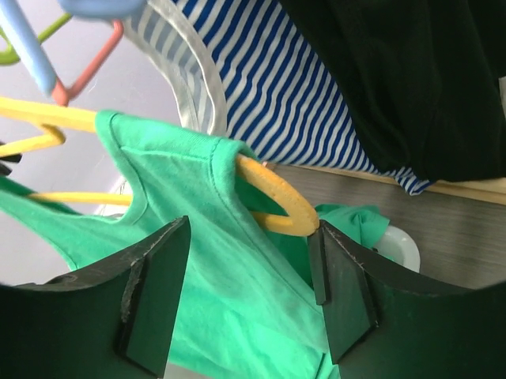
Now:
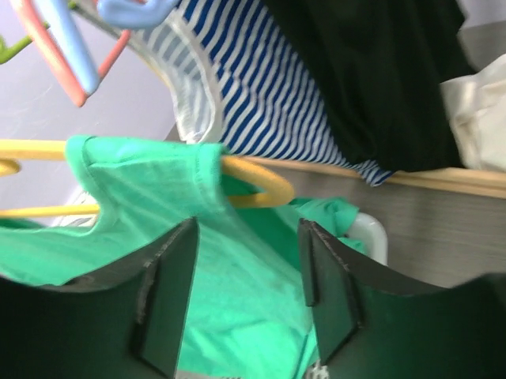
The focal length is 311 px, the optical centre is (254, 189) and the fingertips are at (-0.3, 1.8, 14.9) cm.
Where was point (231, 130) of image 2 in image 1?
[237, 133]
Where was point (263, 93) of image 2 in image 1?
[276, 93]
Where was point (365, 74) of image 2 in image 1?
[398, 70]
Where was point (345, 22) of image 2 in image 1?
[372, 9]
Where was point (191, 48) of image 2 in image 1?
[191, 45]
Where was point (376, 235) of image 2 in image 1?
[408, 252]
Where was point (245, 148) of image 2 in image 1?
[255, 152]
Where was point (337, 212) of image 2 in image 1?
[364, 222]
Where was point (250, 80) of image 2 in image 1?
[261, 79]
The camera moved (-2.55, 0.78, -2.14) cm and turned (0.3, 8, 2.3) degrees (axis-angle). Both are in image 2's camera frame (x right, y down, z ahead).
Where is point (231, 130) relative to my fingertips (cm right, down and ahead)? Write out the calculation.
Match in image 1: (237, 133)
Lens distortion: small
Without the rotation = (237, 133) rotated by (-0.3, -8, -2.3) degrees = (191, 135)
Shift in x = 191 - 231 = -40 px
Pixels from centre = 191 - 254 = -63 px
Depth = (focal length · move right - pixels from centre · move ahead) / shift = (311 · (-2.55) - (-63) · (-2.14)) / (-40) = (-793.05 - 134.82) / (-40) = -927.87 / (-40) = 23.2 cm
Right of the camera = (x - centre x) · depth / focal length = (231 - 254) · 23.2 / 311 = -1.7 cm
Down from the camera = (y - centre y) · depth / focal length = (130 - 189) · 23.2 / 311 = -4.4 cm
Offset = (right, down, depth) - fingertips = (-1.7, -4.4, 23.2) - (-0.3, 1.8, 14.9) = (-1.4, -6.2, 8.3) cm
Between the fingers? no
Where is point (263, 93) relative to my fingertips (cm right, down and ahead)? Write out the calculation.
Match in image 1: (276, 93)
Lens distortion: small
Without the rotation = (276, 93) rotated by (-0.3, -8, -2.3) degrees = (229, 95)
Shift in x = 229 - 263 = -34 px
Pixels from centre = 229 - 254 = -25 px
Depth = (focal length · move right - pixels from centre · move ahead) / shift = (311 · (-2.55) - (-25) · (-2.14)) / (-34) = (-793.05 - 53.5) / (-34) = -846.55 / (-34) = 24.9 cm
Right of the camera = (x - centre x) · depth / focal length = (263 - 254) · 24.9 / 311 = 0.7 cm
Down from the camera = (y - centre y) · depth / focal length = (93 - 189) · 24.9 / 311 = -7.7 cm
Offset = (right, down, depth) - fingertips = (0.7, -7.7, 24.9) - (-0.3, 1.8, 14.9) = (1.0, -9.5, 10.0) cm
Between the fingers? no
